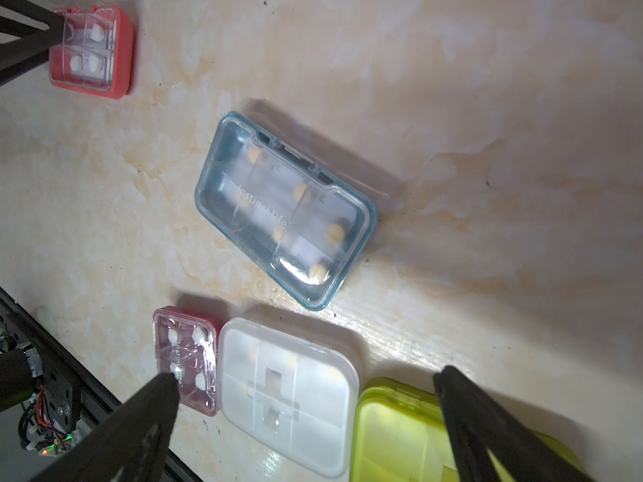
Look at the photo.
From where the picture was taken, the spot at x=461, y=343 is about 0.143 metres away.
From the lens, the spot at x=418, y=230 is about 0.147 metres away.
The range from the camera to the spot at x=293, y=225 is 0.175 metres.
The distance of the spot at x=418, y=230 from the spot at x=185, y=315 is about 0.179 metres.
